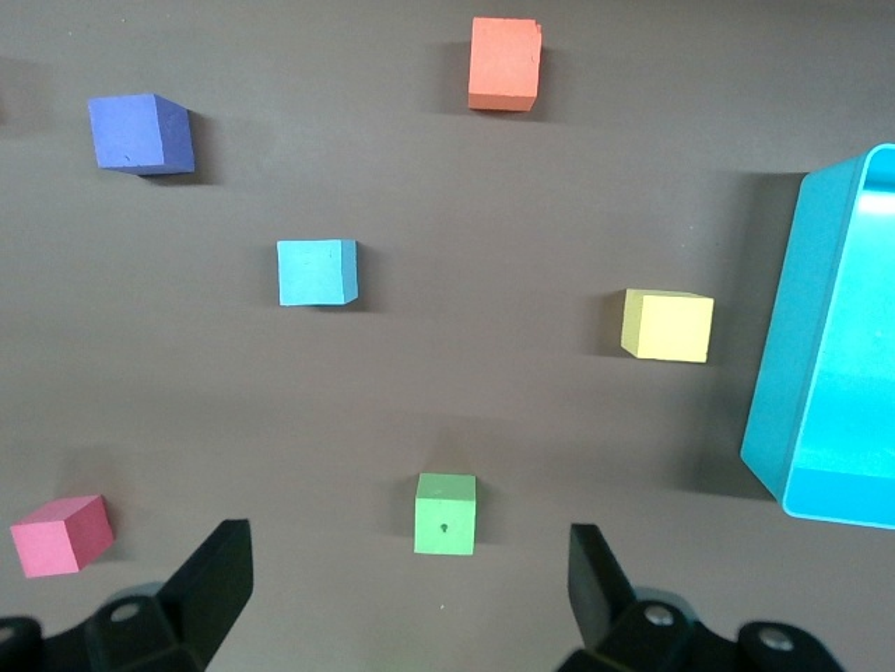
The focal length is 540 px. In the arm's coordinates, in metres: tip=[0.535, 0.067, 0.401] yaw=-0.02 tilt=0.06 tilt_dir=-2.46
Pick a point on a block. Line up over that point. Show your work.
Block: pixel (505, 55)
Going straight down, the gripper lands at: (455, 334)
Error right in the image ≈ 0.047 m
Error up in the image ≈ 0.252 m
Image right, in the arm's axes = (cos(yaw), sin(yaw)) = (cos(-0.02), sin(-0.02)) = (1.000, -0.020)
Image up, in the arm's axes = (-sin(yaw), cos(yaw)) = (0.020, 1.000)
Move = error right × image right + error up × image up = 0.047 × (1.000, -0.020) + 0.252 × (0.020, 1.000) = (0.052, 0.251) m
New position = tip + move = (0.535, 0.067) + (0.052, 0.251) = (0.587, 0.318) m
Length of the move = √(0.052² + 0.251²) = 0.256 m
Lined up to begin with (within 0.02 m)? 0.256 ≥ 0.02, so no
